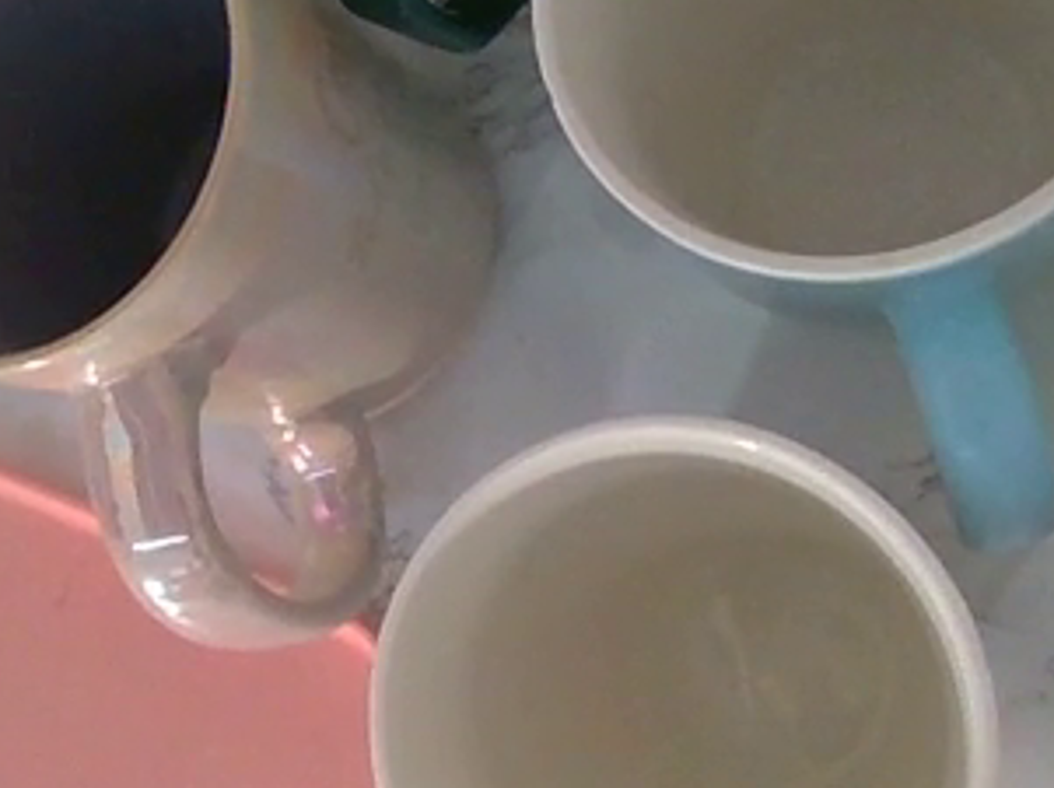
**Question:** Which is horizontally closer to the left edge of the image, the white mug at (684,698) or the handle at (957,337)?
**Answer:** The white mug

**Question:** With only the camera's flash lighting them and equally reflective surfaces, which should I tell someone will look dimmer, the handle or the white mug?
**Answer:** The white mug

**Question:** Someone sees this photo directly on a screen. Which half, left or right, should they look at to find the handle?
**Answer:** Right

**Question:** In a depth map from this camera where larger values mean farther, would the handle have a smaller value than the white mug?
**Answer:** Yes

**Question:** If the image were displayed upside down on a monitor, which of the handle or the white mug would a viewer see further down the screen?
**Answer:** The handle

